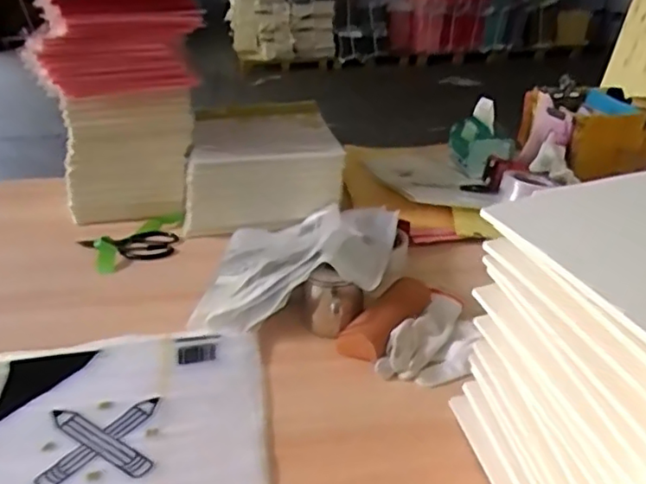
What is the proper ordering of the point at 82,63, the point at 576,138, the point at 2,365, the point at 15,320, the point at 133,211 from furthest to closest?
the point at 576,138 > the point at 133,211 > the point at 82,63 > the point at 15,320 > the point at 2,365

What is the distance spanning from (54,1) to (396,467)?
877 millimetres

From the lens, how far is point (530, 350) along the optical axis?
0.562m

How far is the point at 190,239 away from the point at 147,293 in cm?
14.7

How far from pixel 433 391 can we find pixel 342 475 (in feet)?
0.537

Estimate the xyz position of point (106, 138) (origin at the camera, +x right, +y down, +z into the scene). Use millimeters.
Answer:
(-376, -180, 1072)

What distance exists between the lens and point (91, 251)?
1026 millimetres

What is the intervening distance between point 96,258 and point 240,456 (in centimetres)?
50.6

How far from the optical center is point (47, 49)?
95.7cm

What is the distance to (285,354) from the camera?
31.13 inches

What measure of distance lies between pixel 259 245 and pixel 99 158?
0.331 m

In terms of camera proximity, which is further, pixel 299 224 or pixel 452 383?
pixel 299 224

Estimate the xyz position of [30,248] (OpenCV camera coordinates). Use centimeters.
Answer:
(-49.6, 1.1, 104.2)

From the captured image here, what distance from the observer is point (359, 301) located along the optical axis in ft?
2.741

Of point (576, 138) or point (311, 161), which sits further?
point (576, 138)

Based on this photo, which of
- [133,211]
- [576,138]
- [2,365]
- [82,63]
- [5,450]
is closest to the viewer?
[5,450]

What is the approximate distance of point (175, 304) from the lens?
3.073 ft

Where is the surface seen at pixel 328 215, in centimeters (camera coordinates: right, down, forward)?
(0.8, -4.3, 102.3)

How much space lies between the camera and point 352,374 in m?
0.765

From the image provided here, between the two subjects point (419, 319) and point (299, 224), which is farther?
point (299, 224)

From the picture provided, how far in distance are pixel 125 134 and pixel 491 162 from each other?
2.232 feet

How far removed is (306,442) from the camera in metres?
0.671

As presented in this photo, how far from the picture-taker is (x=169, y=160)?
3.588 ft
